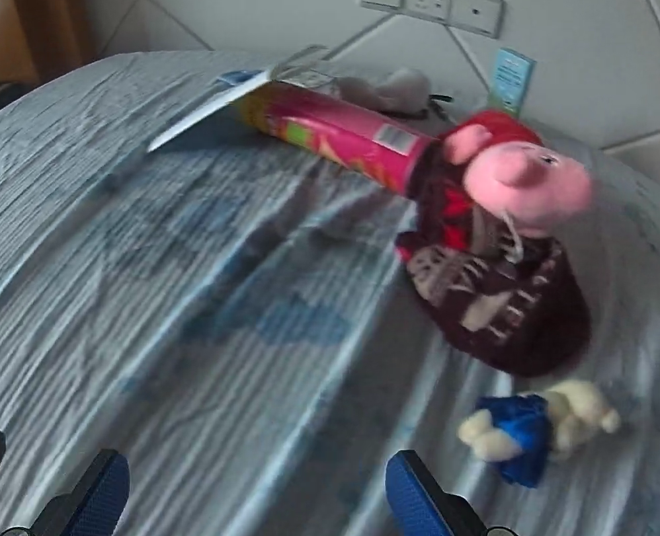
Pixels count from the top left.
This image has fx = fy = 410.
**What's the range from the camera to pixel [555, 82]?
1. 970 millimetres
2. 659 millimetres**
2

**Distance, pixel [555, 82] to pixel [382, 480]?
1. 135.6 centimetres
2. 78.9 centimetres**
2

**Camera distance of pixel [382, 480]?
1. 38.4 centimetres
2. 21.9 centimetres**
2

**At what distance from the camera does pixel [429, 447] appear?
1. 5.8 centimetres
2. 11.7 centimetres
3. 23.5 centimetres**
3

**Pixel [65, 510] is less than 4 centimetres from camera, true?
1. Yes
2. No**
2

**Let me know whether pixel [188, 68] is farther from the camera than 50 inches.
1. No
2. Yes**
1

